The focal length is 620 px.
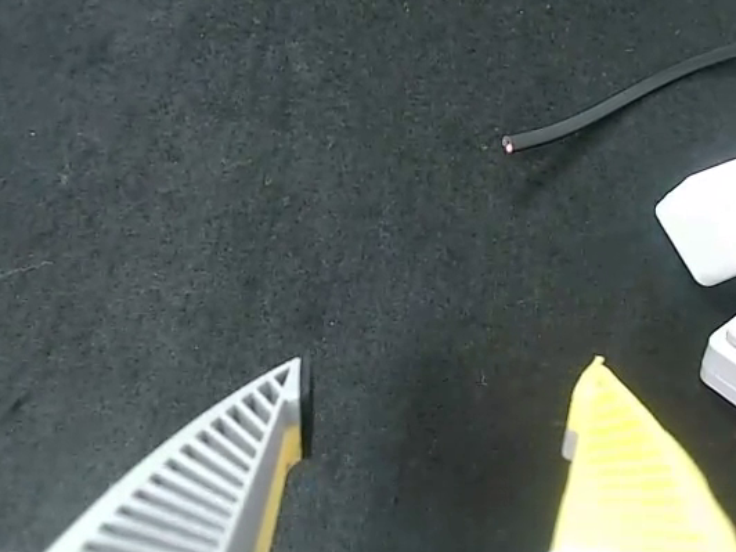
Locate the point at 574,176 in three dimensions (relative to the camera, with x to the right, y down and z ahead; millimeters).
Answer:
(61, -30, 188)

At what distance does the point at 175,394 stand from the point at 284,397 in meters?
0.064

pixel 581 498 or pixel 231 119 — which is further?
pixel 231 119

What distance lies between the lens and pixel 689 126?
0.194 m

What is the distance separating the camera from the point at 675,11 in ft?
0.679

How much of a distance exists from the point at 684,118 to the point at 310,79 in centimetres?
11.5

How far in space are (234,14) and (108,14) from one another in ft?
0.131

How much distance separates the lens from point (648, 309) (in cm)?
17.7

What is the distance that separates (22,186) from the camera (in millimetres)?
182

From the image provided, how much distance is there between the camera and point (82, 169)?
0.604 feet

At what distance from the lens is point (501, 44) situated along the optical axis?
201 mm

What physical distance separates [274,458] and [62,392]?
90mm

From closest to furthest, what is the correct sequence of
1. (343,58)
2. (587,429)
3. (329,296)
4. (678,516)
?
(678,516) → (587,429) → (329,296) → (343,58)

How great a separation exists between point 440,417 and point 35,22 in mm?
175

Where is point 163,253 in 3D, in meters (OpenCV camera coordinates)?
(-0.058, -0.006, 0.177)

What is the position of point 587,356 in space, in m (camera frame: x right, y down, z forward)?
(0.060, 0.022, 0.172)

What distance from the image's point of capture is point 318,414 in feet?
0.543

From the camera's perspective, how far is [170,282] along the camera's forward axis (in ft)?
0.573

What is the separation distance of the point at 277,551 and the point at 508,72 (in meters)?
0.154

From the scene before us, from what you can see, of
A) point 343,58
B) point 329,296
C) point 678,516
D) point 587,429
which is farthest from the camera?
point 343,58

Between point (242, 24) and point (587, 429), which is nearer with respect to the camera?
point (587, 429)

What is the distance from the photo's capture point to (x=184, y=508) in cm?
8.8

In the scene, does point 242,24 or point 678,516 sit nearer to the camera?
point 678,516
